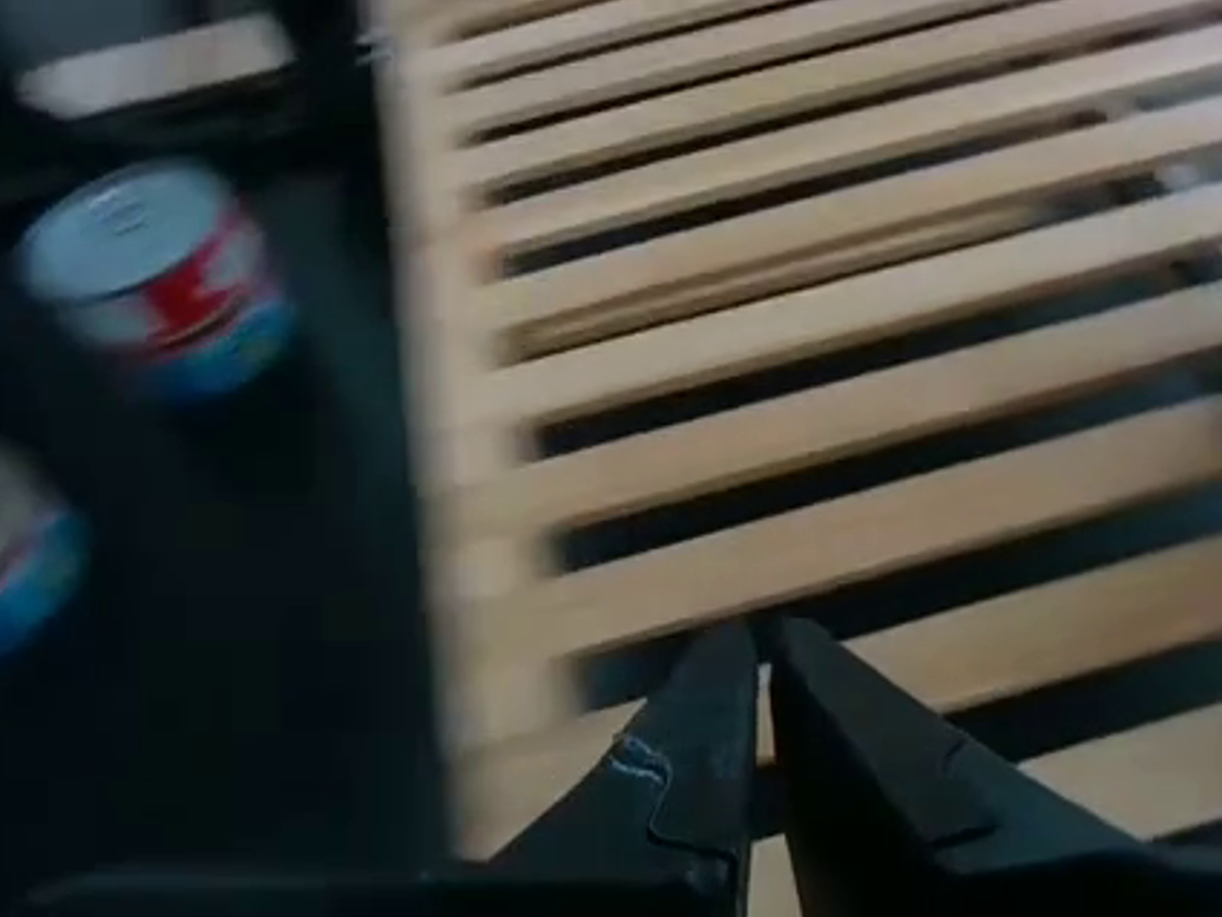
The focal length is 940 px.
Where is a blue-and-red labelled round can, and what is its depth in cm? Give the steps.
Pixel: (148, 265)
Edges: (80, 190), (259, 368)
Span in the image = sqrt((259 - 80)**2 + (368 - 190)**2) = 252 px
True span ~ 10.7 cm
Depth = focal length * true span / span in the image = 940 * 10.7 / 252 = 39.9 cm
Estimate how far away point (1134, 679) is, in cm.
14.7
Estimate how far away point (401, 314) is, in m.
0.460
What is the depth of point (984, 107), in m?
0.227
